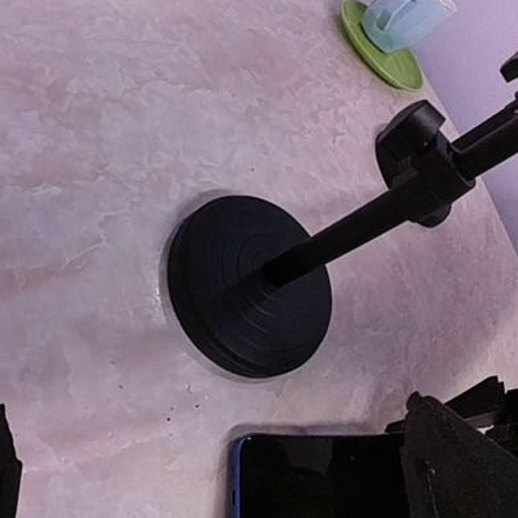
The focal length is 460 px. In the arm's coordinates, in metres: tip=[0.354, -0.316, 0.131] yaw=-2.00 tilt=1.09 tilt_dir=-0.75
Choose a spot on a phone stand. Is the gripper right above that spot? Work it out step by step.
Phone stand: pixel (248, 302)
Going straight down, the gripper lands at: (67, 441)
Offset right in the picture: about 0.090 m
Offset up in the picture: about 0.077 m
Picture right, in the arm's axes = (cos(yaw), sin(yaw)) = (cos(-2.00), sin(-2.00)) = (-0.416, -0.909)
Picture up, in the arm's axes = (-sin(yaw), cos(yaw)) = (0.909, -0.416)
Move = offset right * picture right + offset up * picture up = 0.090 * (-0.416, -0.909) + 0.077 * (0.909, -0.416) = (0.033, -0.114) m
Target = tip + move = (0.354, -0.316) + (0.033, -0.114) = (0.387, -0.430) m
Length of the move = sqrt(0.033^2 + (-0.114)^2) = 0.119 m
Lined up (within 0.02 m)? 0.119 >= 0.02, so no
